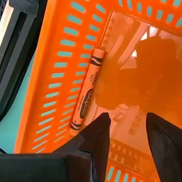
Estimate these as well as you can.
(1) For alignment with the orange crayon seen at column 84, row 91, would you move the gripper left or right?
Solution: Left
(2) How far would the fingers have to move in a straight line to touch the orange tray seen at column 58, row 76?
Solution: Approximately 54 mm
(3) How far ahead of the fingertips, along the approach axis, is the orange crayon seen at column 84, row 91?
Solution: Approximately 31 mm
